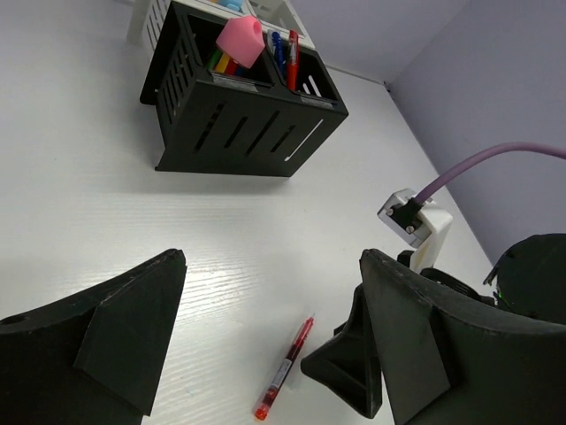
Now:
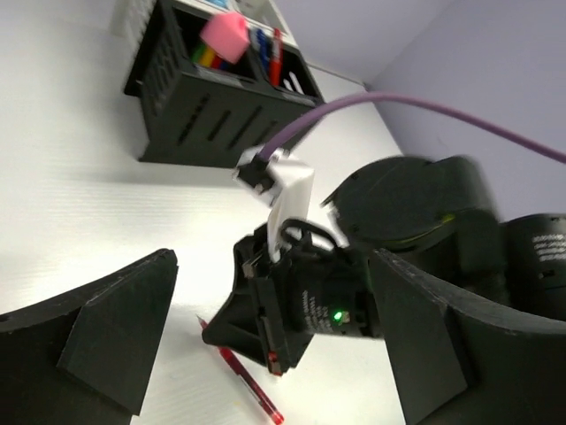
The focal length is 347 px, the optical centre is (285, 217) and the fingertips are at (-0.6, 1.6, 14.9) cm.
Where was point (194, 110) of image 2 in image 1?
[209, 117]
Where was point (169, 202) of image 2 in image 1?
[186, 211]
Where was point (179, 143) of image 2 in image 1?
[196, 151]
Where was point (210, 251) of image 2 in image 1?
[231, 261]
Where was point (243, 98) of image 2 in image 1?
[260, 104]
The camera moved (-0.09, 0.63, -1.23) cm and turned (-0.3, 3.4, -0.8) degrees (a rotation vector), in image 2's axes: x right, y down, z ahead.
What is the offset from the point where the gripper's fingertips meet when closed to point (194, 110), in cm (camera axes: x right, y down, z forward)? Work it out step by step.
Match in image 1: (209, 117)
Lens distortion: small
Without the rotation = (209, 117) rotated by (0.3, -3.4, 0.8) degrees = (188, 112)
Disparity in x = 188 − 194 = -6 px, too small to triangulate
Depth by eye ≈ 33.1 cm
Right of the camera ≈ -8.8 cm
Down from the camera ≈ -10.3 cm
Offset = (right, down, depth) − fingertips = (-8.8, -10.3, 33.1) − (-0.6, 1.6, 14.9) = (-8.2, -11.9, 18.2) cm
Would the fingertips close on that exact spot? no
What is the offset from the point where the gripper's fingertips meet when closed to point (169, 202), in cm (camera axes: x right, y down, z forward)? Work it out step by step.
Match in image 1: (186, 211)
Lens distortion: small
Without the rotation = (186, 211) rotated by (0.3, -3.4, 0.8) degrees = (163, 207)
Disparity in x = 163 − 169 = -6 px, too small to triangulate
Depth by eye ≈ 37.0 cm
Right of the camera = (x − centre x) × depth ÷ focal length = (169 − 285) × 37.0 ÷ 347 = -12.4 cm
Down from the camera = (y − centre y) × depth ÷ focal length = (202 − 217) × 37.0 ÷ 347 = -1.6 cm
Offset = (right, down, depth) − fingertips = (-12.4, -1.6, 37.0) − (-0.6, 1.6, 14.9) = (-11.8, -3.2, 22.1) cm
Would the fingertips close on that exact spot? no
